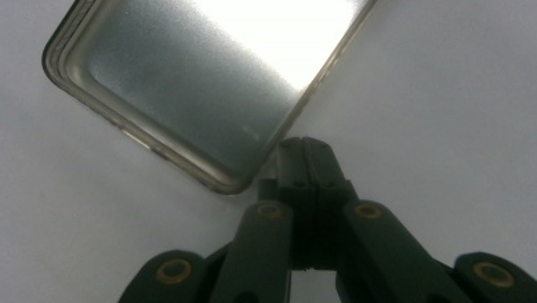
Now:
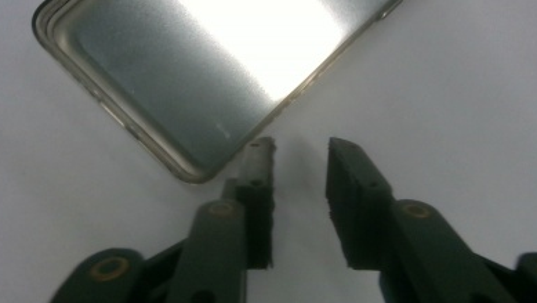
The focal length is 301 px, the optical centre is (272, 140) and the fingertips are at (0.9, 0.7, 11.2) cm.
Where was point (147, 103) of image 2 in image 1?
[169, 120]
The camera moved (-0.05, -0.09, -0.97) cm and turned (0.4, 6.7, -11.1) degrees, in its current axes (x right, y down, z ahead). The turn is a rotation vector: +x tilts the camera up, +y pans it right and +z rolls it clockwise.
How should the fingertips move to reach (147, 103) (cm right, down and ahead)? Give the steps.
In image 1: (169, 120)
Lens distortion: small
With the camera's turn undone = (169, 120) rotated by (-0.4, -6.7, 11.1) degrees = (134, 97)
Disparity in x = 134 − 147 = -13 px
Pixels from centre = 134 − 272 = -138 px
Depth = (focal length × move right − pixels from centre × move ahead) / disparity = (301 × (-0.05) − (-138) × (-0.97)) / (-13) = (-15.05 − 133.86) / (-13) = -148.91 / (-13) = 11.5 cm
Right of the camera = (x − centre x) × depth / focal length = (147 − 272) × 11.5 / 301 = -4.8 cm
Down from the camera = (y − centre y) × depth / focal length = (103 − 140) × 11.5 / 301 = -1.4 cm
Offset = (right, down, depth) − fingertips = (-4.8, -1.4, 11.5) − (0.9, 0.7, 11.2) = (-5.7, -2.1, 0.3) cm
Between the fingers? no
